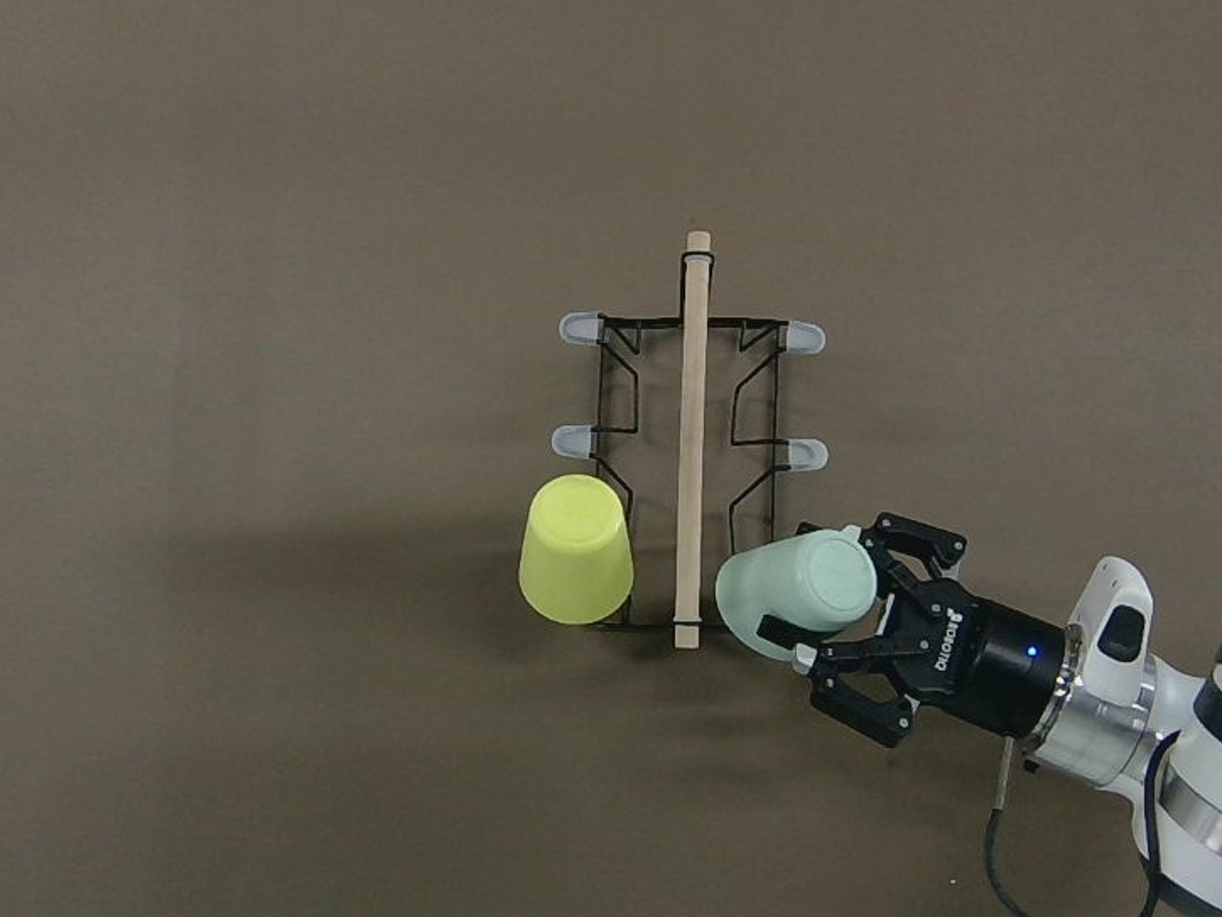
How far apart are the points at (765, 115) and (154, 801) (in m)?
0.673
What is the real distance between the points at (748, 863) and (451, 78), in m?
0.628
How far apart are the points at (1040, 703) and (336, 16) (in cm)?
71.5
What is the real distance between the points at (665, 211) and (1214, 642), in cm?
51.6
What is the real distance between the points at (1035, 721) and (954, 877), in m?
0.196
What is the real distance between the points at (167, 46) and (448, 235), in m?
0.263
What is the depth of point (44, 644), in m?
0.842
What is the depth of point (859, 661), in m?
0.685
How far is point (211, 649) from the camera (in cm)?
84.0
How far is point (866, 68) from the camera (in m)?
0.892
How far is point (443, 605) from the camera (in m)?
0.849
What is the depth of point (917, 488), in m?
0.853
